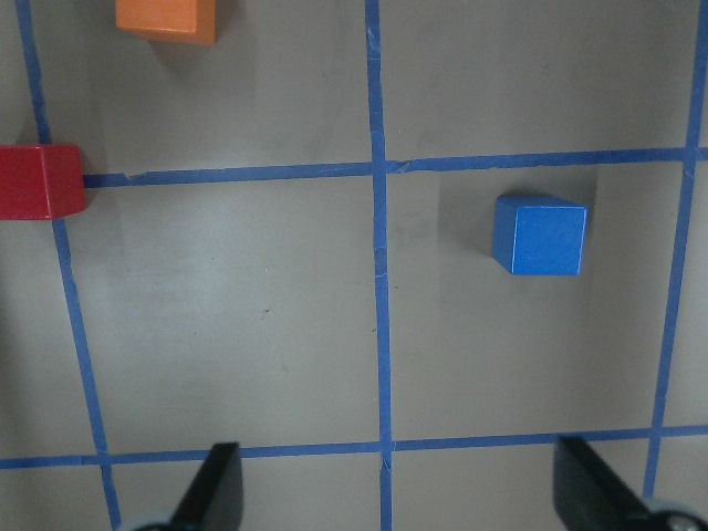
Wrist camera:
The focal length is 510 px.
**Question:** The gripper tips — how far from the red block located at (40, 176)? Answer in a sentence.
**Answer:** Right now, the red block located at (40, 176) is 30.4 cm from the gripper tips.

**Question:** How much farther forward along the gripper's pointing direction is the blue block located at (539, 229) than the fingertips? Answer in a sentence.
**Answer:** The gripper's remaining advance to be level with the blue block located at (539, 229) is 19.8 cm.

**Question:** Left or right of the claw is the blue block located at (539, 229)? Answer in a sentence.
**Answer:** In this image, the blue block located at (539, 229) sits on the gripper's right.

